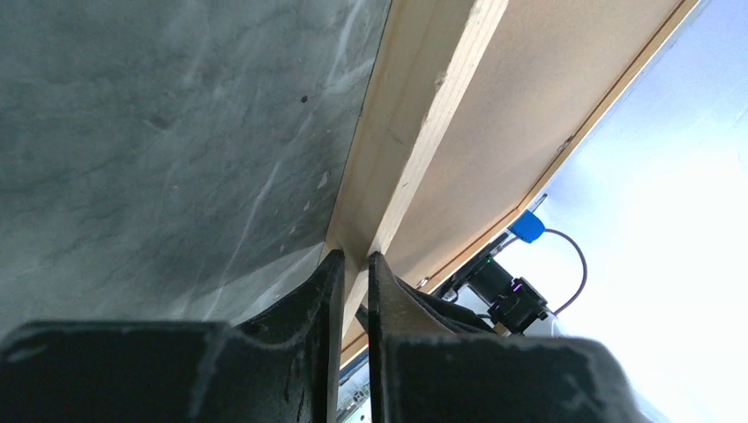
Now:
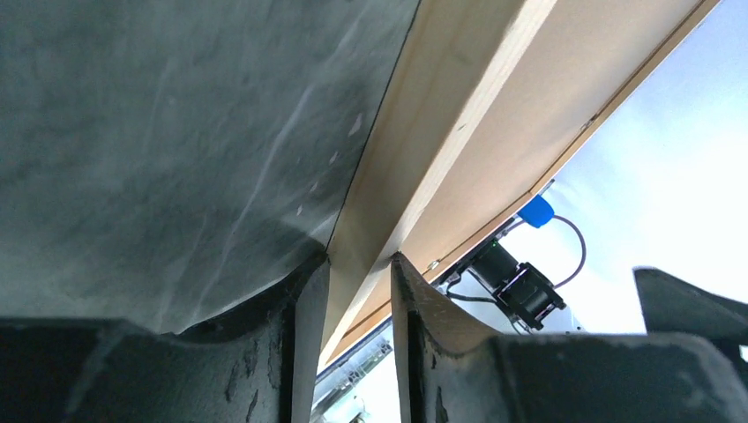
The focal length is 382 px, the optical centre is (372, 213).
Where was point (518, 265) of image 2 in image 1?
[512, 280]
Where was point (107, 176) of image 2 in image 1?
[130, 241]
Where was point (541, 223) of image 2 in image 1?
[532, 238]
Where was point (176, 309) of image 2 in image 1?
hidden
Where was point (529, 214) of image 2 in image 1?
[521, 229]
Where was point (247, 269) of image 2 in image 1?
[240, 299]
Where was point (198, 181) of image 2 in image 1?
[196, 237]
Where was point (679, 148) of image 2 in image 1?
[663, 160]
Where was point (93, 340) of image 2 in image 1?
on the gripper
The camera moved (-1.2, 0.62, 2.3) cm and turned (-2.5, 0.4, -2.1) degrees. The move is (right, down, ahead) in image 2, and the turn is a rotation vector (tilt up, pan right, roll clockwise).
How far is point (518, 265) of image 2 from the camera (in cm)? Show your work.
In image 1: (512, 280)
Lens distortion: small
Corrected for the turn = (512, 280) rotated by (2.5, -0.4, 2.1) degrees = (506, 268)
Disparity in x = 506 - 518 = -12 px
Pixels from centre = 506 - 372 = 134 px
Depth = (focal length * move right - pixels from centre * move ahead) / disparity = (382 * (-1.2) - 134 * 2.3) / (-12) = (-458.4 - 308.2) / (-12) = -766.6 / (-12) = 63.9 cm
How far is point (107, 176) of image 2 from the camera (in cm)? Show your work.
In image 1: (130, 241)
Lens distortion: small
Corrected for the turn = (130, 241) rotated by (2.5, -0.4, 2.1) degrees = (126, 215)
Disparity in y = 215 - 176 = 39 px
Pixels from centre = 215 - 213 = 2 px
Depth = (focal length * move down - pixels from centre * move ahead) / disparity = (382 * 0.62 - 2 * 2.3) / 39 = (236.84 - 4.6) / 39 = 232.24 / 39 = 6.0 cm
